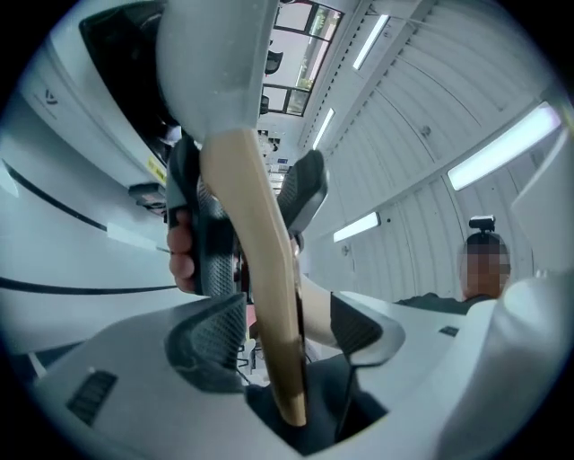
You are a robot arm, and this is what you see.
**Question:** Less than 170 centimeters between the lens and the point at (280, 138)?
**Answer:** No.

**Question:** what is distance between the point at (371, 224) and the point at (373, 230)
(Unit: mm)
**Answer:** The point at (373, 230) lies at a distance from the point at (371, 224) of about 412 millimeters.

